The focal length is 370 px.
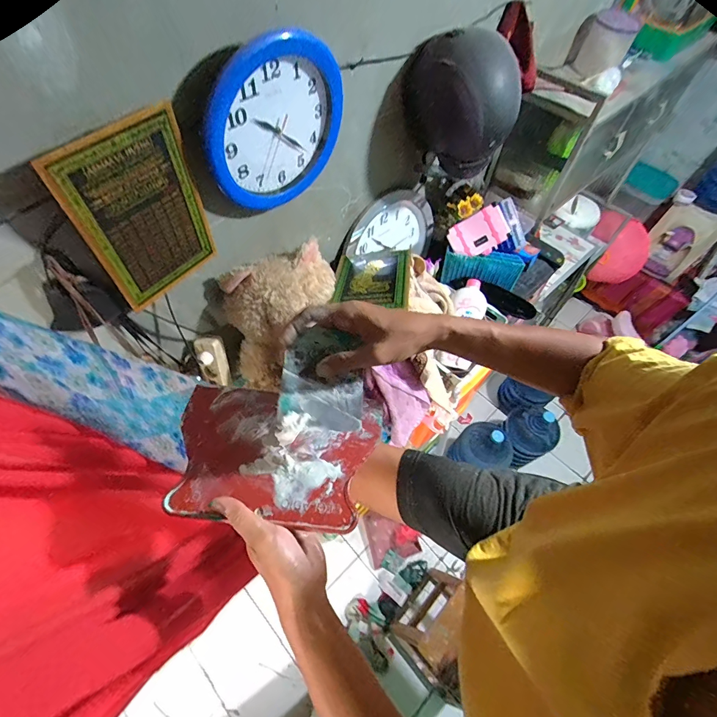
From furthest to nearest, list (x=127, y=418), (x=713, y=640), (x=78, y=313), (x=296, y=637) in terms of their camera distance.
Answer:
(x=78, y=313), (x=127, y=418), (x=296, y=637), (x=713, y=640)

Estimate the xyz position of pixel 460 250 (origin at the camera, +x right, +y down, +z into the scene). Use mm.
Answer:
(327, -346, 1184)

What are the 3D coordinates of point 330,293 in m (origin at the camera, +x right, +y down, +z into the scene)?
(-0.067, -0.158, 0.894)

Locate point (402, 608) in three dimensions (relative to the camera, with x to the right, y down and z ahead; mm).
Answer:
(218, 1231, 1816)

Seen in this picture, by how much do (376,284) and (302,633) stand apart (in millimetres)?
754

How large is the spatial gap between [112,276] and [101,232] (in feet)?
0.258

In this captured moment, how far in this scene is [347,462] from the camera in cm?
37.2

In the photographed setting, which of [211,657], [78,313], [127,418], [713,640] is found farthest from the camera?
[211,657]

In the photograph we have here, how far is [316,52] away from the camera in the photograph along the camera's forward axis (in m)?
0.595

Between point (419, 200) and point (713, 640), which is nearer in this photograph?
point (713, 640)

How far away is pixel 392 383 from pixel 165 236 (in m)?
0.579

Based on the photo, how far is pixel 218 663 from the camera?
167.7 centimetres

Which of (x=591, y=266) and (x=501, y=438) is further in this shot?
(x=591, y=266)

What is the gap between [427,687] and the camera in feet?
5.357

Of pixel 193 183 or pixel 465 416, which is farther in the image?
pixel 465 416

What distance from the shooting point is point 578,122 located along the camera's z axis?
113.7 centimetres

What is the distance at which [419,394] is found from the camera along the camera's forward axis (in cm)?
96.6

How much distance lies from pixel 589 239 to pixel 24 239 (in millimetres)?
2456

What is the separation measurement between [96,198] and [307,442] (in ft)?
1.508

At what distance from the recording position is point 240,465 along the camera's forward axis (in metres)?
0.368

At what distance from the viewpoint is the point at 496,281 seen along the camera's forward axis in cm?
121.9

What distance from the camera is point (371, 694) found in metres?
0.309

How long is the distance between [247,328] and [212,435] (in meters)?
0.514
